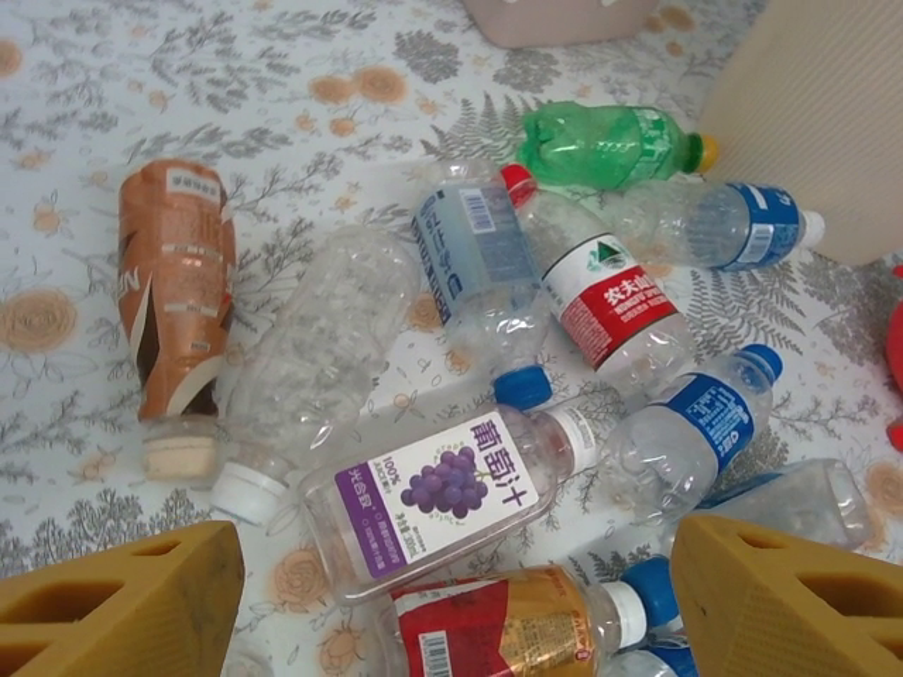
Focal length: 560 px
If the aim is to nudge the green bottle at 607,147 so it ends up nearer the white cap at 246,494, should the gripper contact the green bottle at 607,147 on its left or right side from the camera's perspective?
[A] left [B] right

[B] right

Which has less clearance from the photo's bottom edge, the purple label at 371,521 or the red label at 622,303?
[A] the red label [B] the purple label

[B] the purple label

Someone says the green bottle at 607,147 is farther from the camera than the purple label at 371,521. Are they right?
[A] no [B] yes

[B] yes

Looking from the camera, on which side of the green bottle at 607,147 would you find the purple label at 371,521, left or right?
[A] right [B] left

[B] left

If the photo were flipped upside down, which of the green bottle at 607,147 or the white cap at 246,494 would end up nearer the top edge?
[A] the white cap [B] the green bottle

[A] the white cap

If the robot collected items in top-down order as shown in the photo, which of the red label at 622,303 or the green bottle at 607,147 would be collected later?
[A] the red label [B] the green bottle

[A] the red label

